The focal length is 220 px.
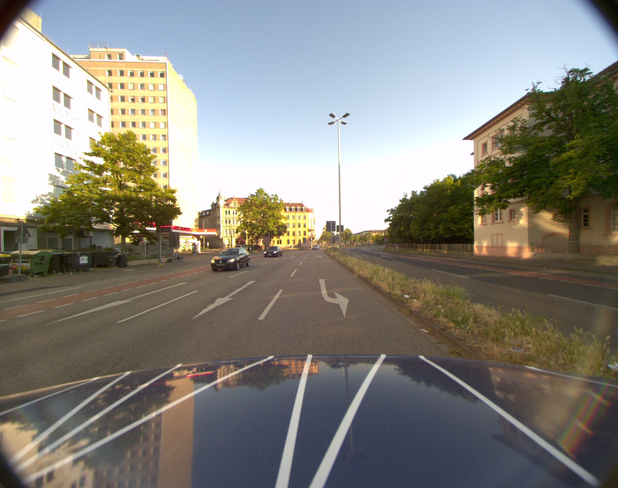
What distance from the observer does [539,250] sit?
1727cm

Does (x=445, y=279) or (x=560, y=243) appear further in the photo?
(x=560, y=243)

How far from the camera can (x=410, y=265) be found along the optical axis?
14915 mm

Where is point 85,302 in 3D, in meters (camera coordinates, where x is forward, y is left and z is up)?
(7.18, 7.44, -1.84)

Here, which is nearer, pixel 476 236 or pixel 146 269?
pixel 146 269

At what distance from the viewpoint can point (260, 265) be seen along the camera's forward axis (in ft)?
59.3

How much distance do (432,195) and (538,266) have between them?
20.7 metres

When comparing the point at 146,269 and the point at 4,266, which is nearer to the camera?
the point at 4,266

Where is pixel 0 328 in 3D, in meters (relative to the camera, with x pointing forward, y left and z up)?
(4.93, 7.04, -1.86)

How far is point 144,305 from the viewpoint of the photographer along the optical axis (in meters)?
6.49

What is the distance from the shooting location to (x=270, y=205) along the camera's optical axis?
2175 inches

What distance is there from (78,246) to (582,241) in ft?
140

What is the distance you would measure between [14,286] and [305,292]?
554 inches

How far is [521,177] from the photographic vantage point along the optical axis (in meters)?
16.8

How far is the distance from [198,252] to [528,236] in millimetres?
45879

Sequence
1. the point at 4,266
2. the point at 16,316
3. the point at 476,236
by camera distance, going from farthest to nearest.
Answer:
the point at 476,236 → the point at 4,266 → the point at 16,316

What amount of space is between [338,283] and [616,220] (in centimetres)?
2299

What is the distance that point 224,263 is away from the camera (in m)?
13.2

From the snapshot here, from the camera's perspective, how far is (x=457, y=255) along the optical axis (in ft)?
82.9

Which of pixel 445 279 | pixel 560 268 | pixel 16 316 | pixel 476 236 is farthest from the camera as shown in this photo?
pixel 476 236

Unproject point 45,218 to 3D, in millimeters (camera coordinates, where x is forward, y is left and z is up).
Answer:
(17377, 21210, 2267)

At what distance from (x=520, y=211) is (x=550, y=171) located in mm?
4468

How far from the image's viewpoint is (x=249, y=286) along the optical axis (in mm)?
8806
